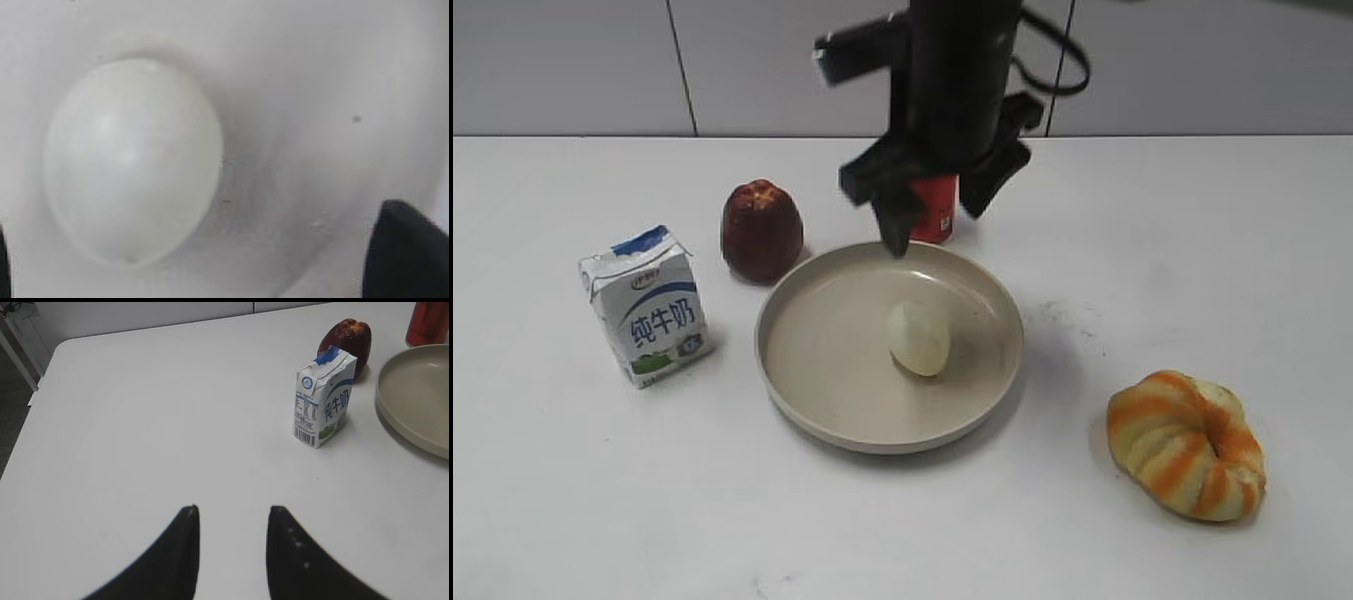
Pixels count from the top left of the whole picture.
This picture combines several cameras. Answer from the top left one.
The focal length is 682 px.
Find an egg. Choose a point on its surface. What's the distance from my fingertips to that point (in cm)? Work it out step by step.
Where the fingertips would meet: pixel (193, 263), depth ≈ 12.1 cm
Egg: pixel (134, 160), depth ≈ 22.3 cm
Ahead = object depth - fingertip depth = 22.3 - 12.1 = 10.2 cm
Right of the fingertips ≈ -2.0 cm
Down from the fingertips ≈ -1.2 cm
Straight-line distance = sqrt(ahead^2 + right^2 + down^2) = sqrt(10.2^2 + (-2.0)^2 + (-1.2)^2) = 10.5 cm
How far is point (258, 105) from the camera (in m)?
0.217
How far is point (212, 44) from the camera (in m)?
0.210
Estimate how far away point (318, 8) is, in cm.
21.4
